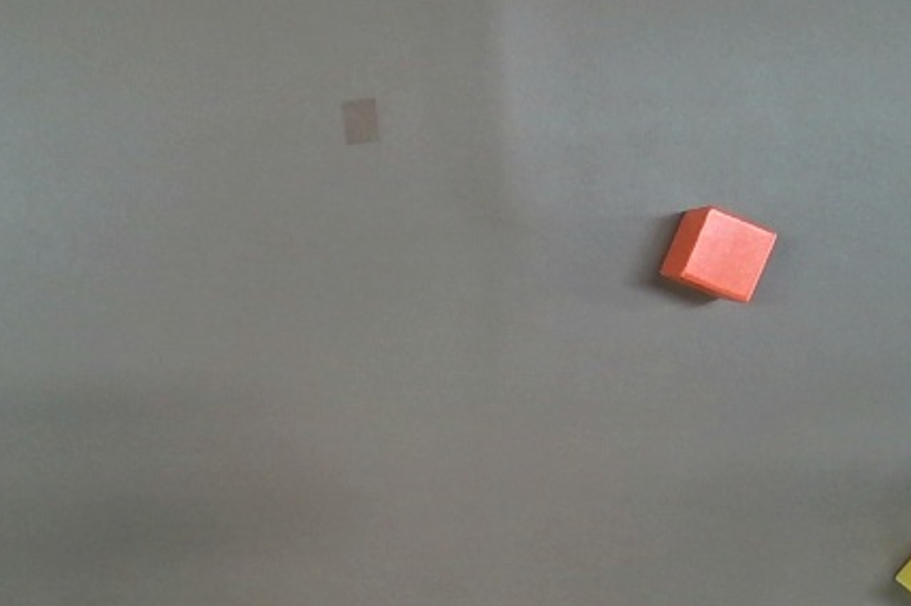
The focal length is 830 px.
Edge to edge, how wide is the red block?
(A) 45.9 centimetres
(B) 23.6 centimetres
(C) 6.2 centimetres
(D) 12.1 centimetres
(C) 6.2 centimetres

